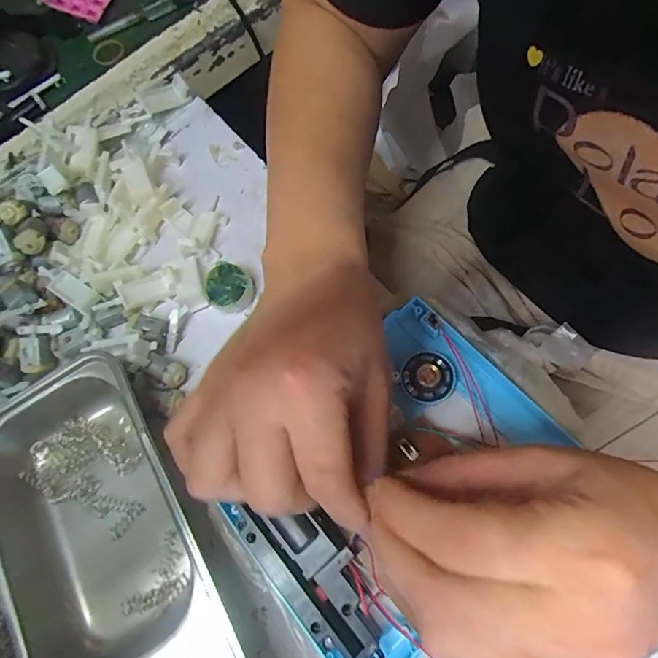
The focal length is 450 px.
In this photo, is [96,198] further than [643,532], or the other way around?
[96,198]

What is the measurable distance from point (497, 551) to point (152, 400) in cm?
23.3

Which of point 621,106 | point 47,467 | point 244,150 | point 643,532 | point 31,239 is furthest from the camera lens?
point 244,150

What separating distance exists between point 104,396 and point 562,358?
0.289 m

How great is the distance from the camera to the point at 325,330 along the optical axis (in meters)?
0.184

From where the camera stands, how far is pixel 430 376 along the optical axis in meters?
0.253

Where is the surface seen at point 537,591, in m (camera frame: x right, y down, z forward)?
(0.061, 0.077, 0.134)

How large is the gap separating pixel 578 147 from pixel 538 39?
0.152 feet

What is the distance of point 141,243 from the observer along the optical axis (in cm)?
35.1

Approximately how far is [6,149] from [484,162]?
1.334ft

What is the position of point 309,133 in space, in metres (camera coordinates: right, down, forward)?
(-0.011, -0.110, 0.254)

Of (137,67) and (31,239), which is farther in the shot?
(137,67)

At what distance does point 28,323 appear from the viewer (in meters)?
0.324

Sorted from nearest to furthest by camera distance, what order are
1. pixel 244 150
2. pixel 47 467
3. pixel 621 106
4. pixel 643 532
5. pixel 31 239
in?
1. pixel 643 532
2. pixel 621 106
3. pixel 47 467
4. pixel 31 239
5. pixel 244 150

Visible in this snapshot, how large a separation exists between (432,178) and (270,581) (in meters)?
0.374

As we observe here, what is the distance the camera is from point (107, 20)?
439mm

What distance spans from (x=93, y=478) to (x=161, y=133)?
0.912 ft

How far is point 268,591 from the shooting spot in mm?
237

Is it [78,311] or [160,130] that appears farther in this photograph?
[160,130]

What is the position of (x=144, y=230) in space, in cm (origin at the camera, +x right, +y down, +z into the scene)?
(-14.0, -7.5, 34.4)

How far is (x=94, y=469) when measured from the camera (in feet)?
0.978

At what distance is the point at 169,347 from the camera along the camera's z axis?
324mm

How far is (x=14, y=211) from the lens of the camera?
34.0 centimetres
